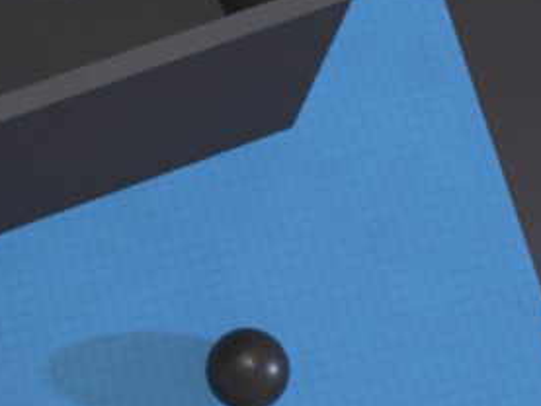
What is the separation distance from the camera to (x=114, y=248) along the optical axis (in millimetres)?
763

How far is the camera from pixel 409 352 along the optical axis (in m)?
0.772

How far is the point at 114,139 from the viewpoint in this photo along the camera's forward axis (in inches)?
25.86

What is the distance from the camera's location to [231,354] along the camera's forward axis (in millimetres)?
702

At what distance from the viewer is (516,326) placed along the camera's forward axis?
2.584 ft

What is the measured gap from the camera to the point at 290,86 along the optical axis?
2.311ft

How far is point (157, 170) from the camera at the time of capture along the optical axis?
0.765 m
